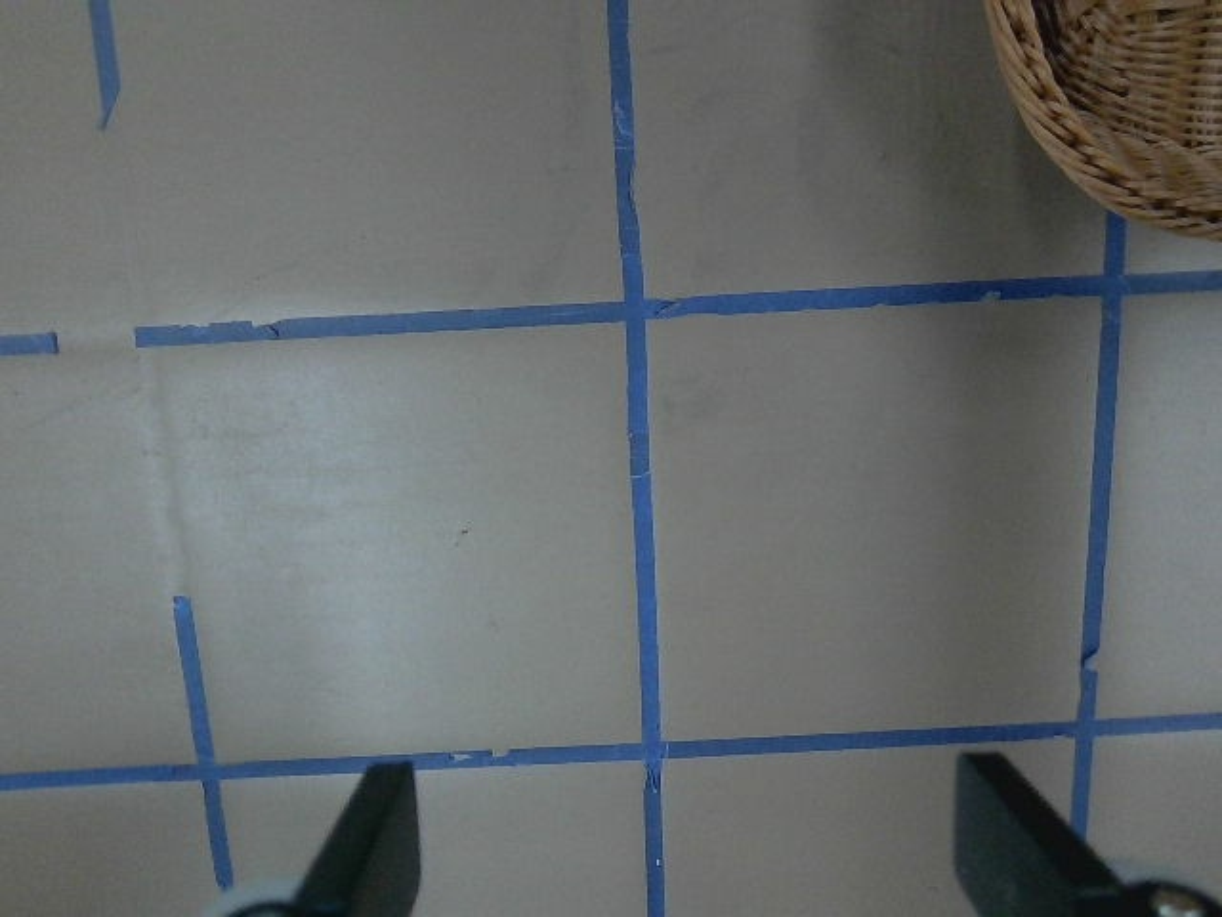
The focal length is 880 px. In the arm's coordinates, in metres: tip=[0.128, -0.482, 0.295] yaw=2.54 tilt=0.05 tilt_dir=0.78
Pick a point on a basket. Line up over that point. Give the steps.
Basket: pixel (1114, 81)
Where the gripper would land: (645, 491)
Error right in the picture ≈ 0.218 m
Error up in the picture ≈ 0.193 m
Picture right, in the arm's axes = (cos(yaw), sin(yaw)) = (cos(2.54), sin(2.54)) = (-0.824, 0.566)
Picture up, in the arm's axes = (-sin(yaw), cos(yaw)) = (-0.566, -0.824)
Move = error right * picture right + error up * picture up = 0.218 * (-0.824, 0.566) + 0.193 * (-0.566, -0.824) = (-0.289, -0.036) m
New position = tip + move = (0.128, -0.482) + (-0.289, -0.036) = (-0.161, -0.518) m
Length of the move = sqrt((-0.289)^2 + (-0.036)^2) = 0.291 m
Lined up before moving (within 0.02 m)? 0.291 >= 0.02, so no
